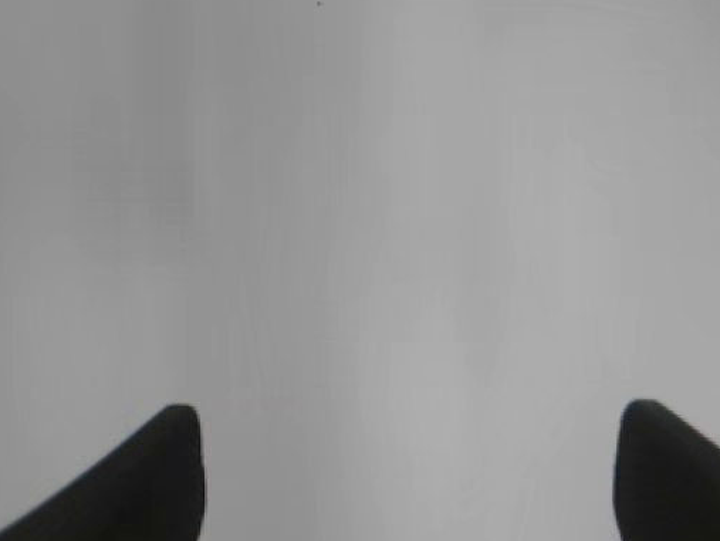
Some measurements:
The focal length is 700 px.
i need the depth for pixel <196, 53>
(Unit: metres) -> 0.259 m
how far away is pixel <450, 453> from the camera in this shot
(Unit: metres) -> 0.267 m
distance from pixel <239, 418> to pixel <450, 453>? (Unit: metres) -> 0.082 m
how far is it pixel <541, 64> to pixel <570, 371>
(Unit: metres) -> 0.114 m
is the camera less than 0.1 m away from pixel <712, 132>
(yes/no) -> no
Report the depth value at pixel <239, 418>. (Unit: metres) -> 0.272 m
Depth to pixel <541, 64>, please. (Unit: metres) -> 0.249 m
